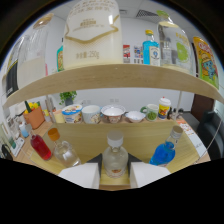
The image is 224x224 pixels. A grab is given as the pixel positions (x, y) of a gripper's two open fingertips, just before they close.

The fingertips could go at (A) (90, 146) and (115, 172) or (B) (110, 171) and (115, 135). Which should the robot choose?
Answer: B

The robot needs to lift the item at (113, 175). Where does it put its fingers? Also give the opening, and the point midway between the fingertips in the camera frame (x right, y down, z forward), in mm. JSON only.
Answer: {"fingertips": [[98, 149], [131, 151]], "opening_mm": 46, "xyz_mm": [4, 52, 110]}

